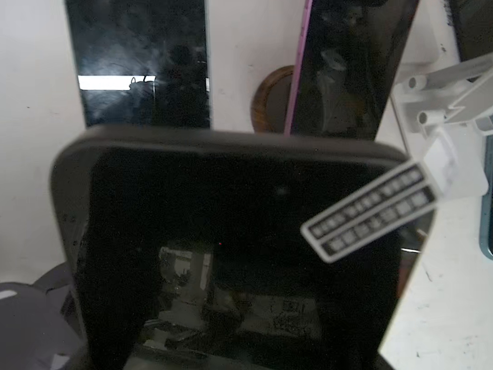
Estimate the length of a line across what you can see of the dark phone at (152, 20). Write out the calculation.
Real span ≈ 6.9 cm
Edge pixels: (69, 24), (205, 18)
Span in the image = √((205 − 69)² + (24 − 18)²) = 136 px
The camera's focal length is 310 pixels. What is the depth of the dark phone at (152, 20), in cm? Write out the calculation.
Distance = focal length × real span / span in the image = 310 × 6.9 / 136 = 15.7 cm
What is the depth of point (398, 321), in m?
0.248
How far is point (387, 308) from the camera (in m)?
0.067
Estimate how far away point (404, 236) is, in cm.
5.7
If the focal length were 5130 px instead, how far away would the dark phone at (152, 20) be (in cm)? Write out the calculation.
Distance = focal length × real span / span in the image = 5130 × 6.9 / 136 = 260.3 cm
